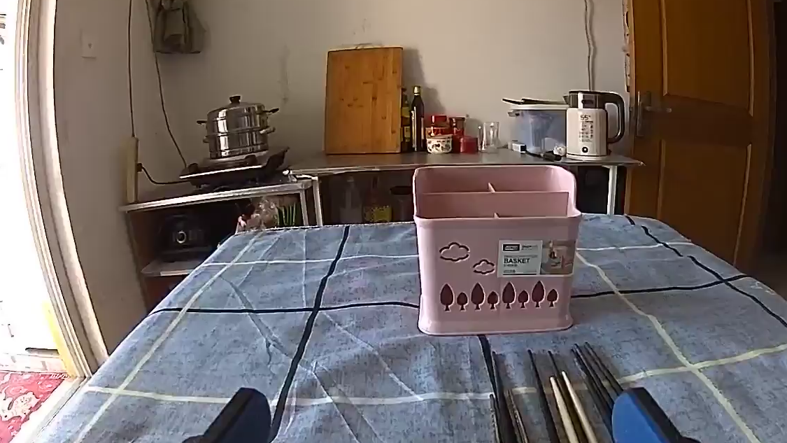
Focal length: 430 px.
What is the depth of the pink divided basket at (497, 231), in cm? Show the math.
Physical size ≈ 13.7 cm
Edges: (418, 250), (575, 248)
Size in pixels = √((575 - 418)² + (250 - 248)²) = 157 px
Depth = focal length × physical size / size in pixels = 430 × 13.7 / 157 = 37.5 cm
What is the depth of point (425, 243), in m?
0.365
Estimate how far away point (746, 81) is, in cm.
134.7
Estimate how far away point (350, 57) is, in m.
1.539
